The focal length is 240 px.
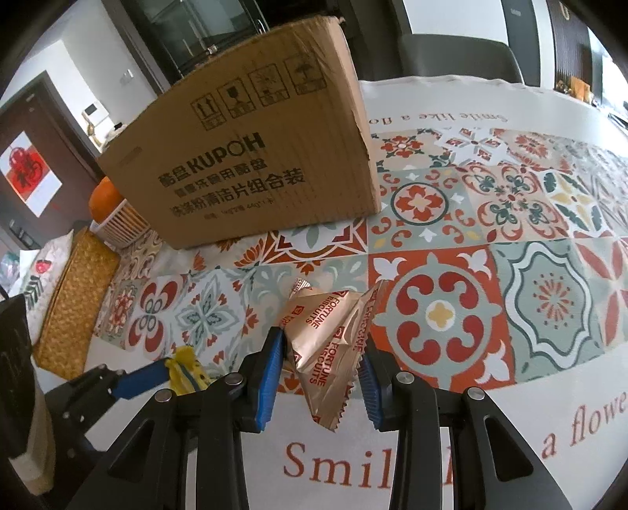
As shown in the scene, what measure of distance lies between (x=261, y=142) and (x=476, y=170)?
19.7 cm

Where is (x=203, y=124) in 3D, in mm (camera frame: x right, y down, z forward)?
(-73, -93, 122)

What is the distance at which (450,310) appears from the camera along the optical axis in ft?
0.43

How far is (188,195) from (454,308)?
0.22m

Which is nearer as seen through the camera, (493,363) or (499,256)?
(493,363)

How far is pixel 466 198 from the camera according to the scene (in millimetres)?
172

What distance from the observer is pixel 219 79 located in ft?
0.32

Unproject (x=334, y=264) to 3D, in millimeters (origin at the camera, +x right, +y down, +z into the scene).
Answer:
(13, -4, 179)

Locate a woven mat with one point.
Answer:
[75, 298]

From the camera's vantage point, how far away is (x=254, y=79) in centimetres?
9.8

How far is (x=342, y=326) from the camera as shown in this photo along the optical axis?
10.9cm

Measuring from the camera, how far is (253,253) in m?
0.21

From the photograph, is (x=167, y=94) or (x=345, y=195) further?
(x=345, y=195)

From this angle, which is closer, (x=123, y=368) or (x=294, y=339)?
(x=294, y=339)

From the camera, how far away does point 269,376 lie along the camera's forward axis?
0.277ft

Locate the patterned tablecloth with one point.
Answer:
[530, 290]

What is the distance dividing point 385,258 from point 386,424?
0.12 metres

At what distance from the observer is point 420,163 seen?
0.697 feet

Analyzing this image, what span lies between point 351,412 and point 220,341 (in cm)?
11.3
